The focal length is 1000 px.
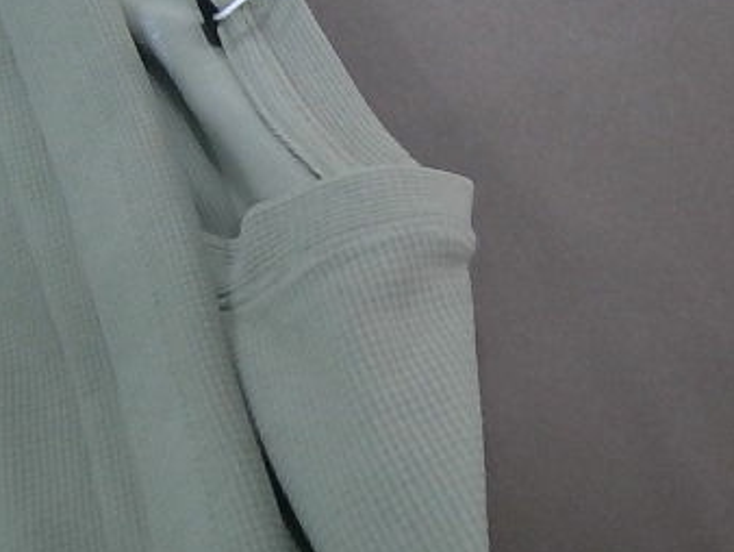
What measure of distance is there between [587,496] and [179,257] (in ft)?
0.371

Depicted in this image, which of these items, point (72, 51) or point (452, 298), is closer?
point (452, 298)

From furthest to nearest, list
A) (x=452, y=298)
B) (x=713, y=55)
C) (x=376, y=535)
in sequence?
(x=713, y=55) → (x=452, y=298) → (x=376, y=535)

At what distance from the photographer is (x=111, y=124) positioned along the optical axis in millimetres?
258

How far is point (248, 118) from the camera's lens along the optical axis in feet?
0.892

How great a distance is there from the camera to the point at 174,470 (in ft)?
0.692

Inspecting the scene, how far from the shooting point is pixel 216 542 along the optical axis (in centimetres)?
19.6

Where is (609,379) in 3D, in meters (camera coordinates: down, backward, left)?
(0.026, -0.250, -0.061)

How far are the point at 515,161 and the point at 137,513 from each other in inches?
5.22

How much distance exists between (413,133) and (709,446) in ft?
0.371

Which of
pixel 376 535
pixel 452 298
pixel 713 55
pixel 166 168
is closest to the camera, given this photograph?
pixel 376 535

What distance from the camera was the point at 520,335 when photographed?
0.841 ft

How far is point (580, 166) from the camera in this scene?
26.8 cm

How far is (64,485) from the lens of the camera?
0.251 metres

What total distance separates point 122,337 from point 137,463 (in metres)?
0.031

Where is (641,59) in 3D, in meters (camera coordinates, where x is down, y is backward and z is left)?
(-0.059, -0.275, -0.076)

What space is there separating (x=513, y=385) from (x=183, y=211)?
9.2cm

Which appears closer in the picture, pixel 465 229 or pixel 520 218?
pixel 465 229

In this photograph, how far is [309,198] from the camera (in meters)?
0.217

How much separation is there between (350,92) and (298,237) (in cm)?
7.3

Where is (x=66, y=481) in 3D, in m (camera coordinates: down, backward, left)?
(0.051, -0.251, 0.074)

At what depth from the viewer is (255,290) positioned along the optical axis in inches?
8.63
